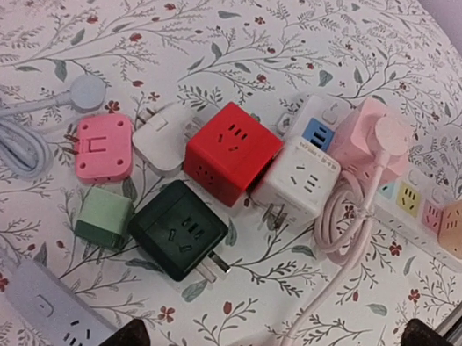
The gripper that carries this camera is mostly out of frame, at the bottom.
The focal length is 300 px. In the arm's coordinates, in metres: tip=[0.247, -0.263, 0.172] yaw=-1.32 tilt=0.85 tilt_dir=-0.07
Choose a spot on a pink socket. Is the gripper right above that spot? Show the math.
Pink socket: pixel (103, 147)
Going straight down, the gripper lands at: (210, 311)
Error right in the image: about -0.112 m
Error up in the image: about 0.134 m
Image right, in the arm's axes = (cos(yaw), sin(yaw)) = (cos(-1.32), sin(-1.32)) = (0.248, -0.969)
Image up, in the arm's axes = (-sin(yaw), cos(yaw)) = (0.969, 0.248)
Move = error right * image right + error up * image up = -0.112 * (0.248, -0.969) + 0.134 * (0.969, 0.248) = (0.102, 0.142) m
New position = tip + move = (0.247, -0.263) + (0.102, 0.142) = (0.349, -0.121) m
Distance to move = sqrt(0.102^2 + 0.142^2) = 0.175 m
Lined up (within 0.02 m)? 0.175 >= 0.02, so no
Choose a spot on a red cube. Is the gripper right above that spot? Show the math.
Red cube: pixel (231, 149)
Going straight down, the gripper lands at: (210, 311)
Error right in the image: about 0.001 m
Error up in the image: about 0.127 m
Image right, in the arm's axes = (cos(yaw), sin(yaw)) = (cos(-1.32), sin(-1.32)) = (0.248, -0.969)
Image up, in the arm's axes = (-sin(yaw), cos(yaw)) = (0.969, 0.248)
Move = error right * image right + error up * image up = 0.001 * (0.248, -0.969) + 0.127 * (0.969, 0.248) = (0.123, 0.031) m
New position = tip + move = (0.247, -0.263) + (0.123, 0.031) = (0.370, -0.232) m
Distance to move = sqrt(0.123^2 + 0.031^2) = 0.127 m
Lined up (within 0.02 m)? 0.127 >= 0.02, so no
